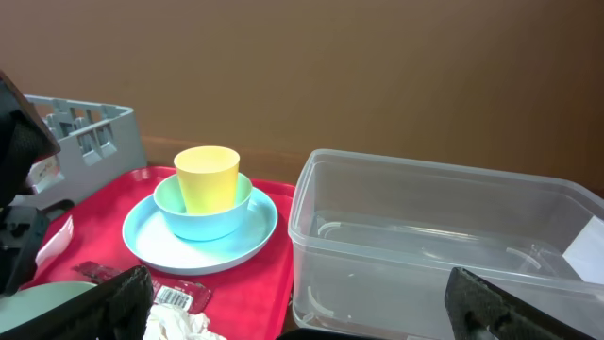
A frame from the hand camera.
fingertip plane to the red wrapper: 14.3 cm
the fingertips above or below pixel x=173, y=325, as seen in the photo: above
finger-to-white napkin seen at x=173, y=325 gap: 18.5 cm
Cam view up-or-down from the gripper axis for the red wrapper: down
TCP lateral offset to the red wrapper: left 11.0 cm
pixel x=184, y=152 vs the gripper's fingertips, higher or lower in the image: higher
